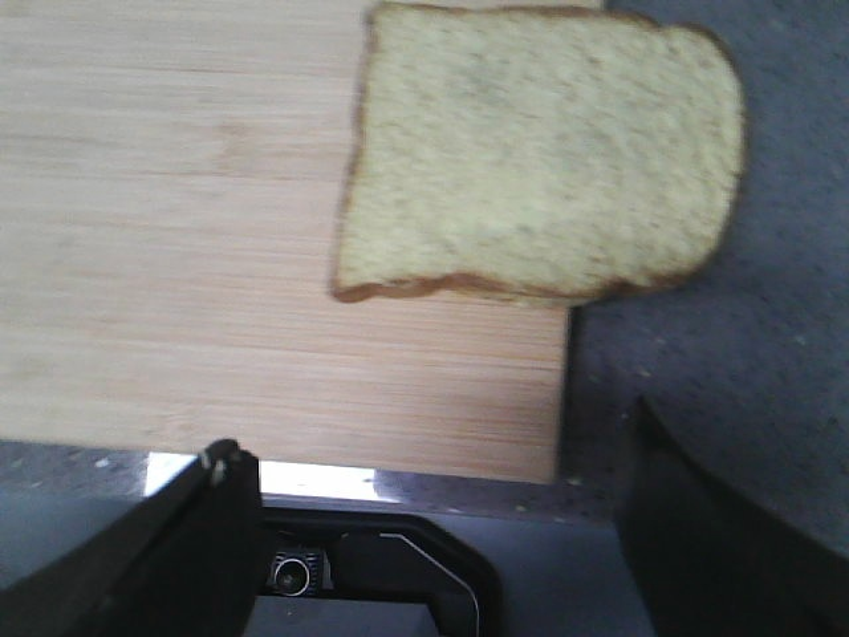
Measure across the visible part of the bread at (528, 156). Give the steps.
True span ≈ 14.0 cm
Endpoints: (357, 151), (743, 163)
Span in pixels = √((743 - 357)² + (163 - 151)²) = 386 px
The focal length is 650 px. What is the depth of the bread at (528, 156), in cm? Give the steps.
Distance = focal length · true span / span in pixels = 650 · 14.0 / 386 = 23.6 cm
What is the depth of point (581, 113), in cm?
24.0
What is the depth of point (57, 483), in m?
0.276
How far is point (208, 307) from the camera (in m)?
0.263
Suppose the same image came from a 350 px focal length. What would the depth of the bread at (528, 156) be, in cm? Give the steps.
Distance = focal length · true span / span in pixels = 350 · 14.0 / 386 = 12.7 cm
